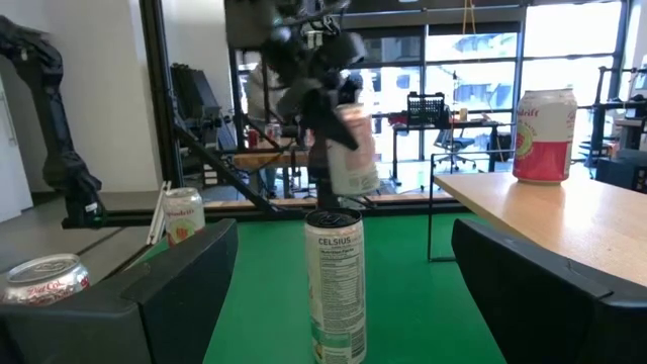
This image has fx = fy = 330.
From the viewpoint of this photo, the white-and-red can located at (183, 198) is 508 mm away.
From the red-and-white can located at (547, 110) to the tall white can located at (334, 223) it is 317 mm.
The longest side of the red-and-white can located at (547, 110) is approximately 119 mm.
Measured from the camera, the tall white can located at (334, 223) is 275 mm away.
